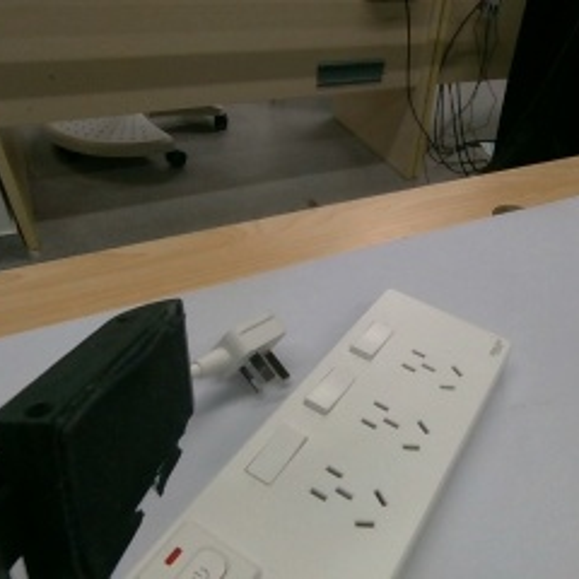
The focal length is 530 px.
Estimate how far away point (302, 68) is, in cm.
143.4
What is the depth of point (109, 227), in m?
1.458
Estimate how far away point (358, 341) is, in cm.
29.5
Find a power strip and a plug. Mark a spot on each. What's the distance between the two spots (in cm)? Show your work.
Power strip: at (310, 510), depth ≈ 21.9 cm
Plug: at (242, 355), depth ≈ 27.2 cm
Offset in the image plane ≈ 7.1 cm
Depth offset = 27.2 - 21.9 = 5.3 cm
Straight-line distance = sqrt(offset in the image plane^2 + depth offset^2) = sqrt(7.1^2 + 5.3^2) = 8.9 cm
